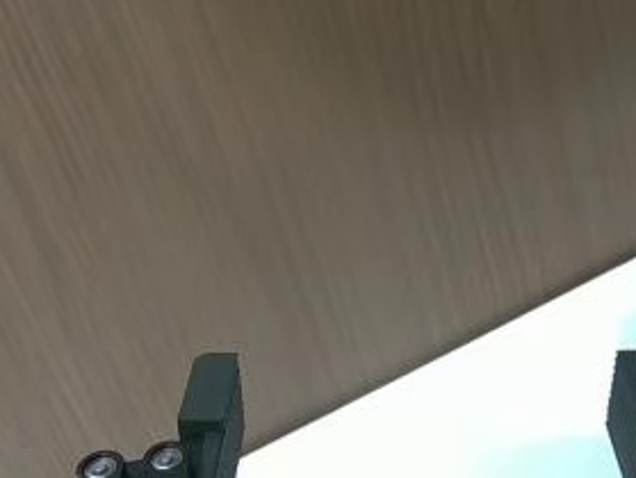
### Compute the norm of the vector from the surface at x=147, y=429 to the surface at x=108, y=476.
25.3 cm.

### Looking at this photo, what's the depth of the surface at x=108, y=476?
15.9 cm.

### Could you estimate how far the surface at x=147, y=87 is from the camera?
35.4 cm.

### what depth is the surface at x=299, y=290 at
40.8 cm.

